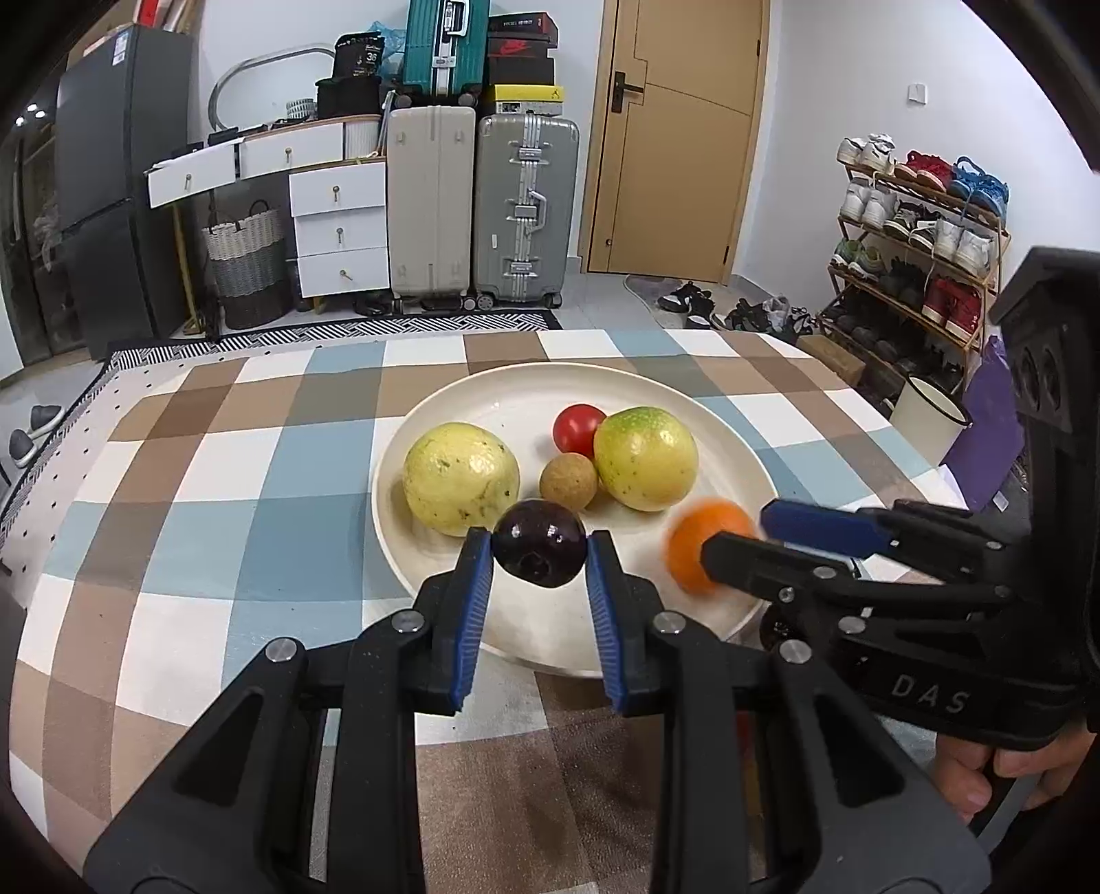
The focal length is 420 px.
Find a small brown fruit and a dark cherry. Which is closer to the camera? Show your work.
Small brown fruit: at (567, 482), depth ≈ 22.5 cm
Dark cherry: at (540, 544), depth ≈ 11.7 cm
Comparison: 11.7 < 22.5
Closer: dark cherry
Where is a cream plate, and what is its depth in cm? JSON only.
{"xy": [540, 628], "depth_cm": 18.4}
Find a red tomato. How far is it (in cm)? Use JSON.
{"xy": [575, 426], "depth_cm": 26.2}
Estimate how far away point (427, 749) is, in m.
0.134
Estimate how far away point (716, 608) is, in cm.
18.2
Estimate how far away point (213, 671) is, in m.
0.136
